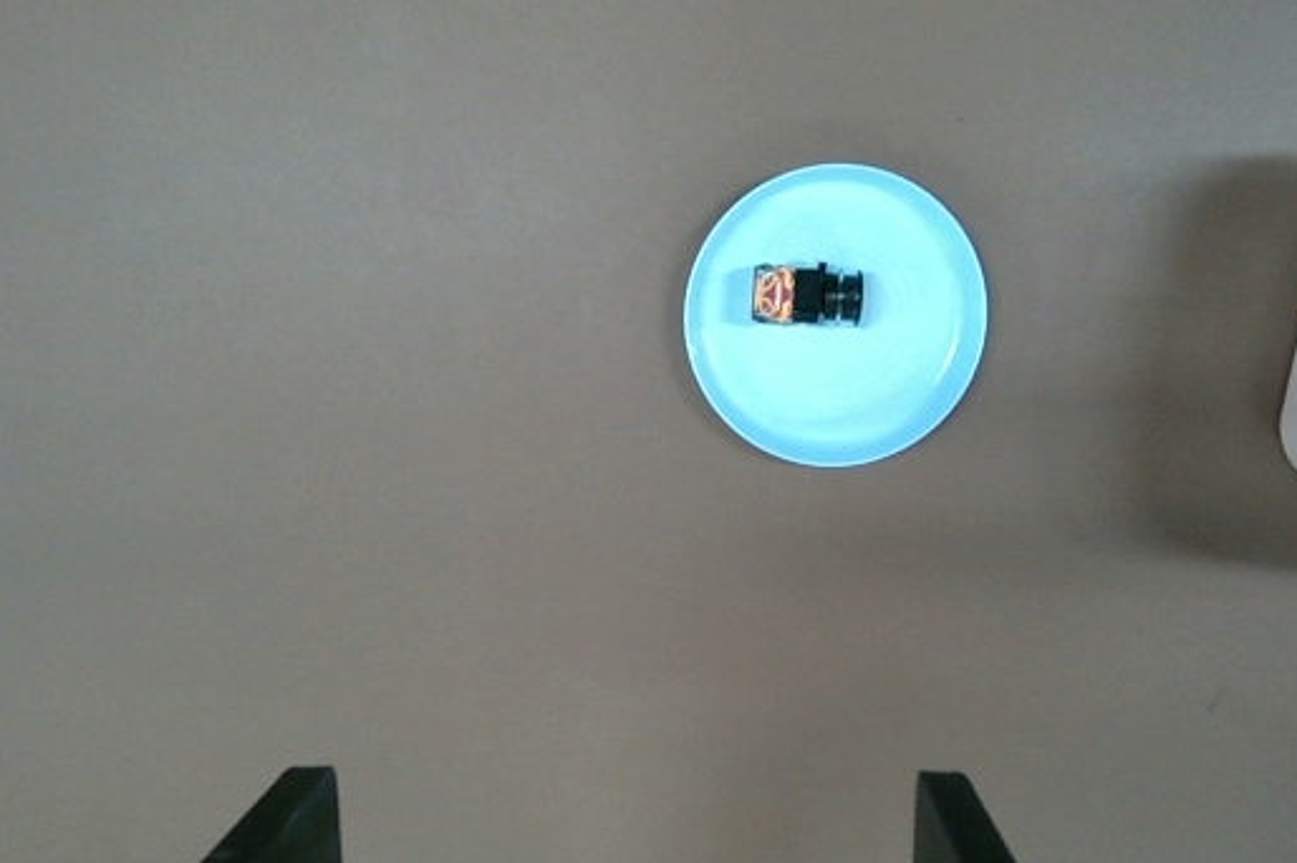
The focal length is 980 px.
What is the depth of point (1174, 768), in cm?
66.9
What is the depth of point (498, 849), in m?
0.699
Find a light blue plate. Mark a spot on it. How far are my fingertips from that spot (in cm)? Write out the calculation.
Where the fingertips would meet: pixel (628, 824), depth ≈ 16.4 cm
Light blue plate: pixel (818, 394), depth ≈ 62.5 cm
Ahead = object depth - fingertip depth = 62.5 - 16.4 = 46.1 cm
Right of the fingertips ≈ 9.3 cm
Down from the fingertips ≈ -10.1 cm
Total distance = sqrt(ahead^2 + right^2 + down^2) = sqrt(46.1^2 + 9.3^2 + (-10.1)^2) = 48.1 cm
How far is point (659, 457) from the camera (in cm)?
64.4
